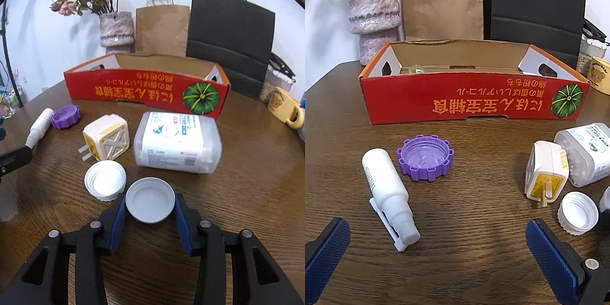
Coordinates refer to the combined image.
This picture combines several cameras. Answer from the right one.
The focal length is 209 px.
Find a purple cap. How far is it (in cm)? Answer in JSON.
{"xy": [425, 158], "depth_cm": 20.0}
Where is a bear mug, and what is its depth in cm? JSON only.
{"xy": [605, 77], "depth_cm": 36.5}
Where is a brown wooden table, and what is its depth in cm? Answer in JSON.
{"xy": [438, 281], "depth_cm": 12.9}
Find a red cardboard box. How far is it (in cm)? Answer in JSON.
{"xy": [472, 103], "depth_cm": 25.8}
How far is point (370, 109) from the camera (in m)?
0.255
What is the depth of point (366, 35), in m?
0.418
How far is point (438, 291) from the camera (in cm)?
12.4
